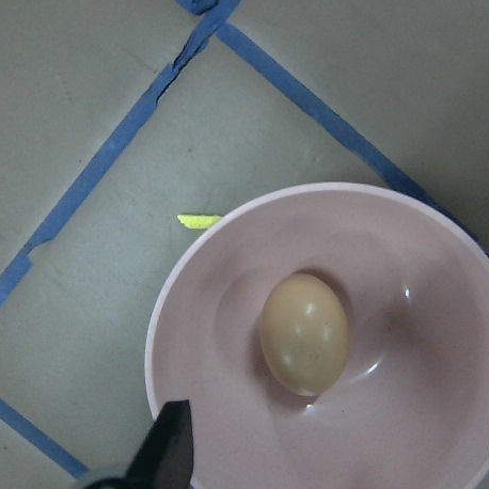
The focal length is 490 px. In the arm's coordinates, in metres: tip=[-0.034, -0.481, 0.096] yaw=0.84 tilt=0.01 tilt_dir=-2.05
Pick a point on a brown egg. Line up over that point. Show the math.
Brown egg: pixel (303, 326)
Spot straight below the gripper: (329, 343)
Error right in the picture ≈ -0.012 m
Error up in the picture ≈ 0.008 m
Picture right, in the arm's axes = (cos(yaw), sin(yaw)) = (cos(0.84), sin(0.84)) = (0.667, 0.745)
Picture up, in the arm's axes = (-sin(yaw), cos(yaw)) = (-0.745, 0.667)
Move = error right × picture right + error up × picture up = -0.012 × (0.667, 0.745) + 0.008 × (-0.745, 0.667) = (-0.014, -0.004) m
New position = tip + move = (-0.034, -0.481) + (-0.014, -0.004) = (-0.048, -0.485) m
Length of the move = √((-0.014)² + (-0.004)²) = 0.015 m
Lined up to begin with (within 0.02 m)? 0.015 < 0.02, so yes
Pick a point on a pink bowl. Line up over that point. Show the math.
Pink bowl: pixel (406, 419)
Spot straight below the gripper: (329, 343)
Error right in the picture ≈ 0.037 m
Error up in the picture ≈ -0.038 m
Picture right, in the arm's axes = (cos(yaw), sin(yaw)) = (cos(0.84), sin(0.84)) = (0.667, 0.745)
Picture up, in the arm's axes = (-sin(yaw), cos(yaw)) = (-0.745, 0.667)
Move = error right × picture right + error up × picture up = 0.037 × (0.667, 0.745) + (-0.038) × (-0.745, 0.667) = (0.053, 0.002) m
New position = tip + move = (-0.034, -0.481) + (0.053, 0.002) = (0.019, -0.479) m
Length of the move = √(0.053² + 0.002²) = 0.053 m
Lined up to begin with (within 0.02 m)? 0.053 ≥ 0.02, so no
